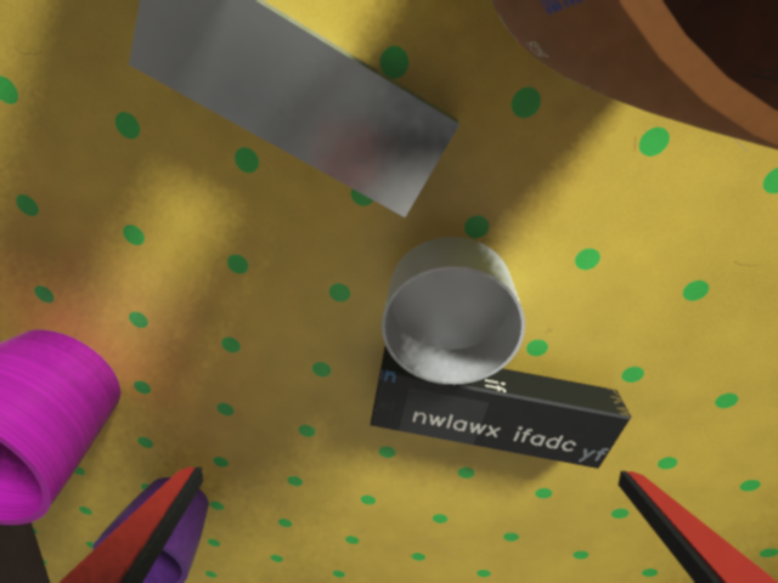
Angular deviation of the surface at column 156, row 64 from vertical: 90°
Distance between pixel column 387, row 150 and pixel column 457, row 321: 7 cm
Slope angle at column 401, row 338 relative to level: 88°
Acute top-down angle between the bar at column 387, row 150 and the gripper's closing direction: 27°
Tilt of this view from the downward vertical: 30°
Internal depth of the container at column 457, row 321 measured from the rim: 2 cm
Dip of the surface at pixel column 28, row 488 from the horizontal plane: 82°
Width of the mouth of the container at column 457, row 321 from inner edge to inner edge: 4 cm
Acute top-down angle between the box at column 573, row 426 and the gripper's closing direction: 7°
